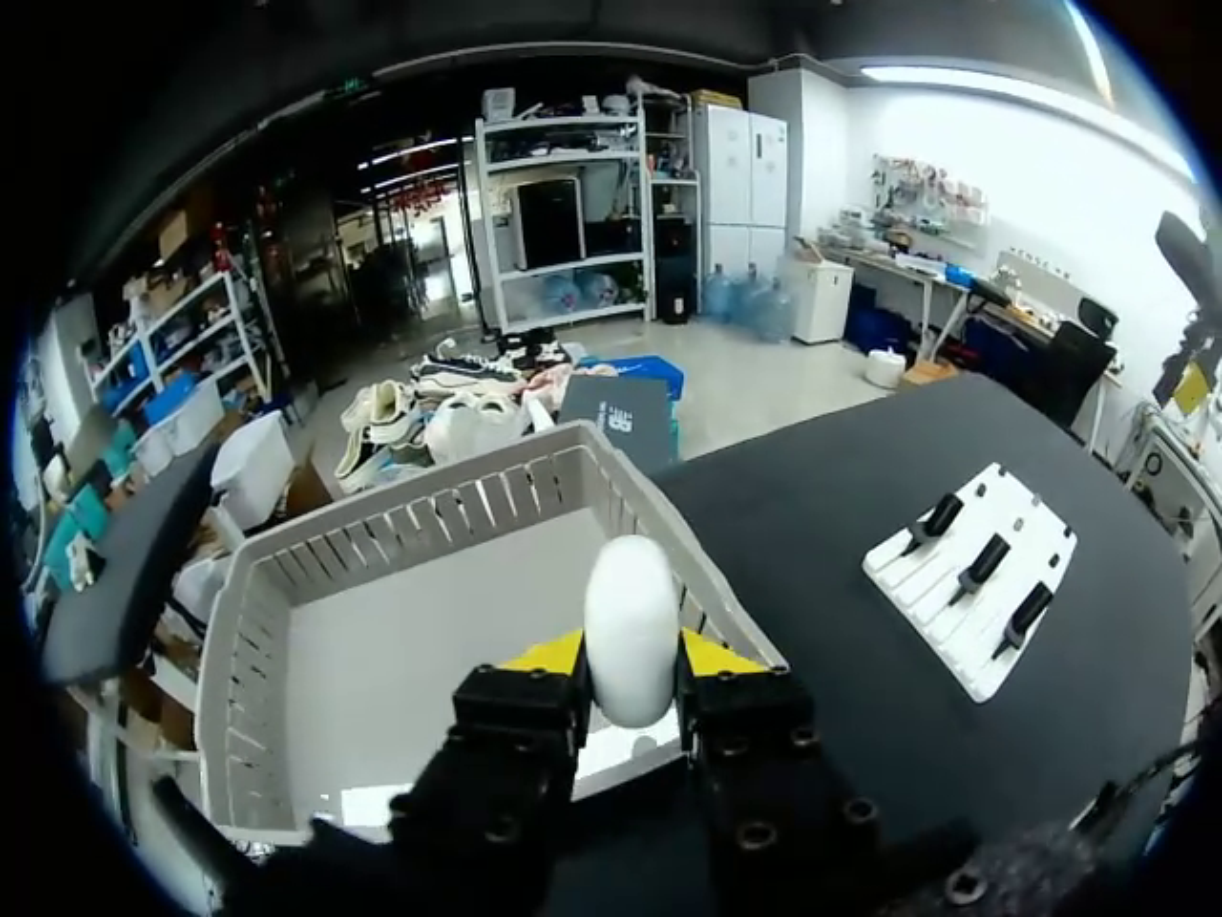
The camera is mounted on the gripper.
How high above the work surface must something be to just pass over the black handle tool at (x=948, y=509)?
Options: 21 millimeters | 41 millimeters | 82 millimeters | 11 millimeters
41 millimeters
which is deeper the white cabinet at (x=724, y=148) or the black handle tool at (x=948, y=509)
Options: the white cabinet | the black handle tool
the white cabinet
